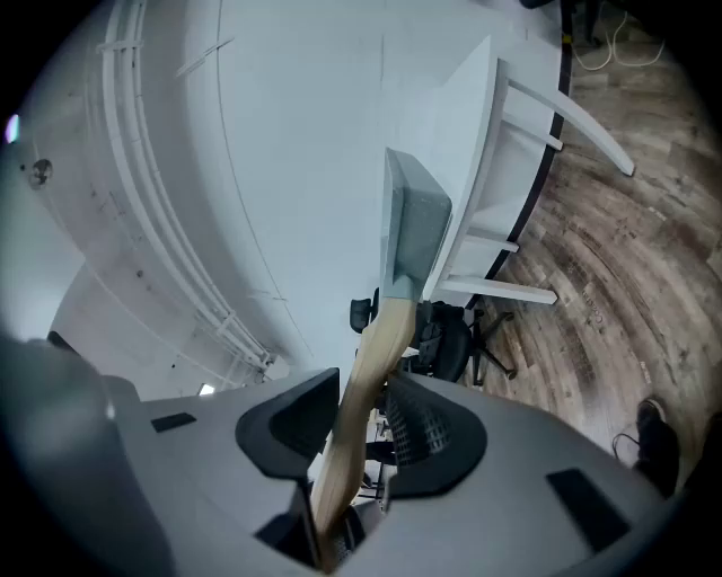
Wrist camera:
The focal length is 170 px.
Give the depth of point (436, 313) relative to the camera. Use meters. A rough figure will do. Answer in a sentence. -> Along the camera's viewing axis, point (436, 313) is 1.1 m out.
Which one is more distant from the lens: point (393, 345) or point (308, 363)? Answer in a sentence. -> In this photo, of point (393, 345) and point (308, 363), the more distant one is point (308, 363).
I'd like the distance from the camera to point (493, 354). Use meters. A rough figure will do. Answer in a sentence. -> Point (493, 354) is at a depth of 1.1 m.
Depth to point (248, 287), please. Use meters. A rough figure will do. Answer in a sentence. -> Point (248, 287) lies at roughly 2.0 m from the camera.
So how far away from us is point (345, 331) in this picture, in meters? A rough figure will do. Answer in a sentence. -> Point (345, 331) is at a depth of 2.3 m.
How far apart, point to point, are point (345, 331) and point (436, 313), in meters? A rough figure will do. Answer in a sentence. -> The distance of point (345, 331) from point (436, 313) is about 1.5 m.
What's the distance from my viewpoint to point (348, 299), in meters? A rough figure will do. Answer in a sentence. -> The camera is separated from point (348, 299) by 1.8 m.
